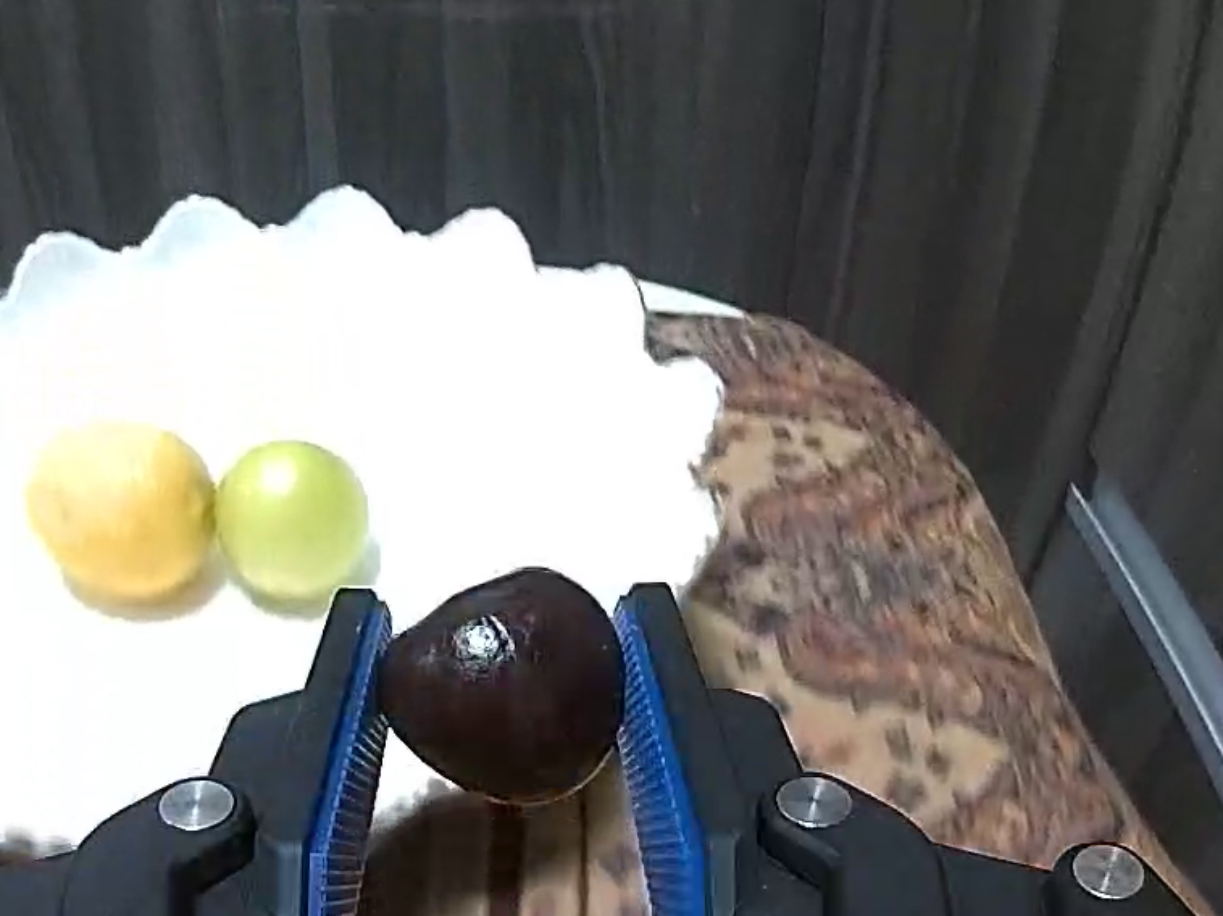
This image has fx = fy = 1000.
Real-world size check: the green fruit located at column 291, row 507 or the dark plum-like fruit located at column 505, row 689, which is smaller?
a. the dark plum-like fruit
b. the green fruit
Answer: a.
hey, quick one: if someone slid the green fruit located at column 291, row 507 over to the dark plum-like fruit located at column 505, row 689, would it be getting closer to the camera or farther from it?
a. farther
b. closer
Answer: b.
Please say which way the green fruit located at column 291, row 507 must be moved horizontally for it to be centred in this photo.
a. right
b. left
Answer: a.
